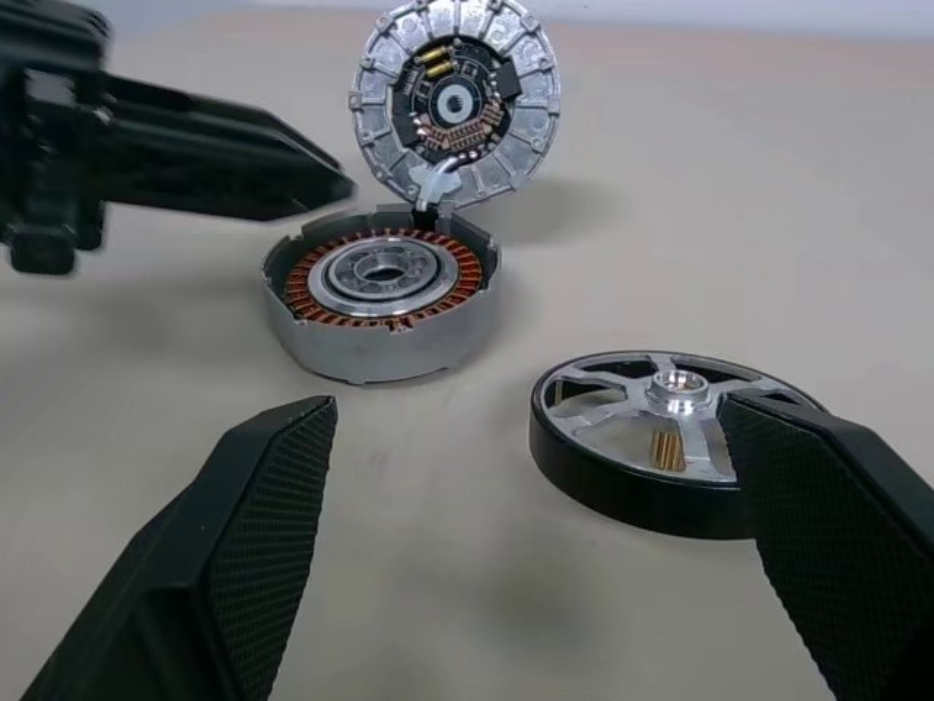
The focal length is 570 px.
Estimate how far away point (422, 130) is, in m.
0.26
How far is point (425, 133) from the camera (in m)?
0.25
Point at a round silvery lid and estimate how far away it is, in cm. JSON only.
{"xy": [456, 95], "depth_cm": 24.9}
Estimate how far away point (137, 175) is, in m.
0.16
